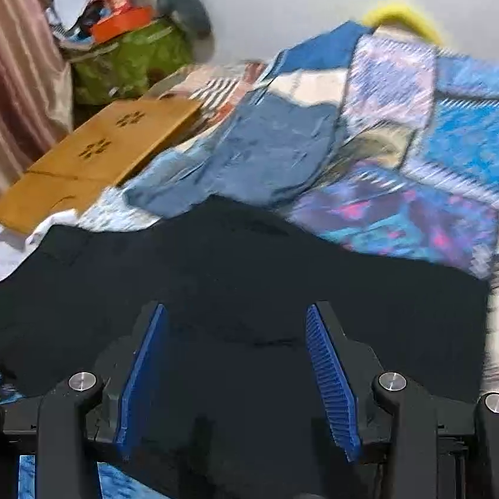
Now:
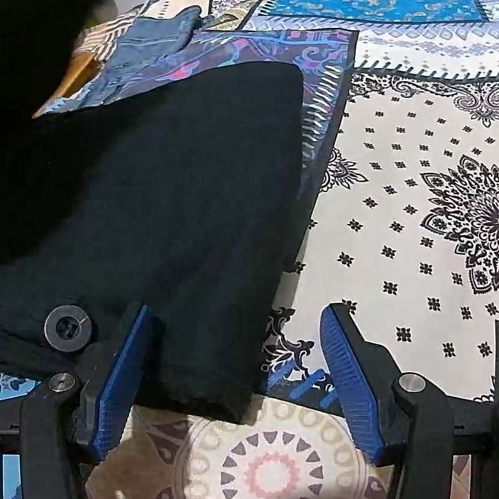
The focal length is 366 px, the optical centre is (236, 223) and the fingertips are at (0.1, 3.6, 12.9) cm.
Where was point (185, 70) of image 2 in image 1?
[357, 209]
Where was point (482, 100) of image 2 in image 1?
out of view
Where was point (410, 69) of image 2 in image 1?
out of view
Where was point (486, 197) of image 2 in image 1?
out of view
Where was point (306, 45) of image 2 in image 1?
[461, 216]
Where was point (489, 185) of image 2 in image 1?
out of view
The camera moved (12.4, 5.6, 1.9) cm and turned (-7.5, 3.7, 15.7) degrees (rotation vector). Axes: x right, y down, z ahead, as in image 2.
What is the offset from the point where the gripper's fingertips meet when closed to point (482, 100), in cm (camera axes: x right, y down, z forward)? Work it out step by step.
In image 1: out of view, so can't triangulate
Depth by eye ≈ 21.8 cm
Right of the camera ≈ 18.5 cm
Down from the camera ≈ -9.3 cm
From the fingertips = (right, down, depth) - fingertips = (18.5, -9.3, 21.8) - (0.1, 3.6, 12.9) = (18.4, -12.9, 8.9) cm
Is that point where the fingertips would close? no
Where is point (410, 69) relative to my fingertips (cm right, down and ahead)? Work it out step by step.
In image 1: out of view, so can't triangulate
Depth by eye ≈ 25.8 cm
Right of the camera ≈ 14.4 cm
Down from the camera ≈ -12.7 cm
From the fingertips = (right, down, depth) - fingertips = (14.4, -12.7, 25.8) - (0.1, 3.6, 12.9) = (14.3, -16.3, 12.9) cm
Is that point where the fingertips would close? no
